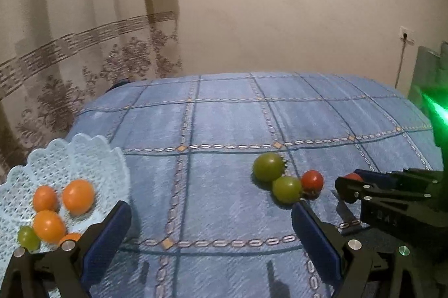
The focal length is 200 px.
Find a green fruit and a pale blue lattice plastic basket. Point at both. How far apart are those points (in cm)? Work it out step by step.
Green fruit: at (269, 166), depth ≈ 20.2 cm
Pale blue lattice plastic basket: at (89, 158), depth ≈ 21.3 cm
Offset in the image plane ≈ 20.8 cm
Depth offset = 21.3 - 20.2 = 1.1 cm
Straight-line distance = √(offset in the image plane² + depth offset²) = √(20.8² + 1.1²) = 20.8 cm
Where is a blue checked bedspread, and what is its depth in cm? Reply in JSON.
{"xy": [212, 272], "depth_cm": 14.4}
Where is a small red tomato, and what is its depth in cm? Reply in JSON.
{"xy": [313, 179], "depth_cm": 18.8}
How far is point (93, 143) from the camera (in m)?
0.207
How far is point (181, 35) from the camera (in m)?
0.966
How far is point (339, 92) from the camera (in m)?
0.371
